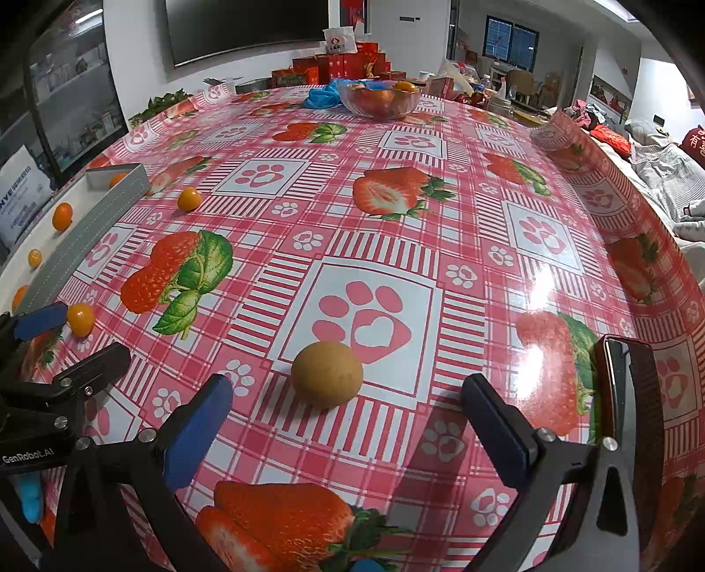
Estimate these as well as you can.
the round brown fruit width, estimated: 2.7 cm
the round brown fruit distance from lens: 9.3 cm
